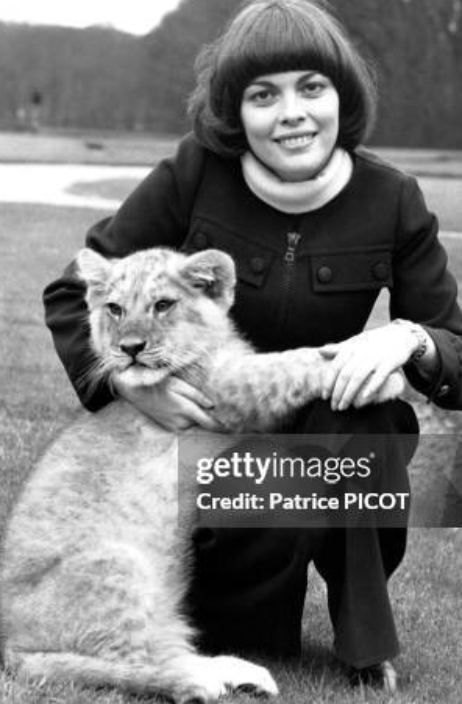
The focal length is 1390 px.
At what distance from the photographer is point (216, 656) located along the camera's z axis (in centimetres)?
434

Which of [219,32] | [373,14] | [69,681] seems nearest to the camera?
[69,681]

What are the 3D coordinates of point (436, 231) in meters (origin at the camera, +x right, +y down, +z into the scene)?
(0.68, -0.40, 4.57)

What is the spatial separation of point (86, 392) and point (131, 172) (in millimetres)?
24929

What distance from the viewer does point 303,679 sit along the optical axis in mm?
4234

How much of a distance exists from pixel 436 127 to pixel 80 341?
42977 mm

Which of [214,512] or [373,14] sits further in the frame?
[373,14]

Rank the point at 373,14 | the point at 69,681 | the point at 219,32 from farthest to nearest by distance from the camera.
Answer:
1. the point at 373,14
2. the point at 219,32
3. the point at 69,681

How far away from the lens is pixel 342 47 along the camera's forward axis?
4.41 meters

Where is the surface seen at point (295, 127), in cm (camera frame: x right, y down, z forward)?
(20, -71, 435)

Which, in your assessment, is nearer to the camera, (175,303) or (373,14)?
(175,303)

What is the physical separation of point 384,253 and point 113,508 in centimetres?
120

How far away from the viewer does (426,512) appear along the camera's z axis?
698 cm

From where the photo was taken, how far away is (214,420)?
14.1 feet

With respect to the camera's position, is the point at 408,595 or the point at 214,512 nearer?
the point at 214,512

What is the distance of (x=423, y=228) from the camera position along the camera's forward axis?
450cm

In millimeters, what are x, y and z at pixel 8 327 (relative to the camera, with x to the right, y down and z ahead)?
(-1784, -201, 11151)

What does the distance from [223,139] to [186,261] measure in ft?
1.72

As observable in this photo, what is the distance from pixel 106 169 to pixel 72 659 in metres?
26.8

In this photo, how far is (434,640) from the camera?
4878 millimetres

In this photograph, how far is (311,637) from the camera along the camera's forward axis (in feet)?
15.8

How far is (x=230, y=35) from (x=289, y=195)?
0.56 meters

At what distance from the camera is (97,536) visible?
400cm
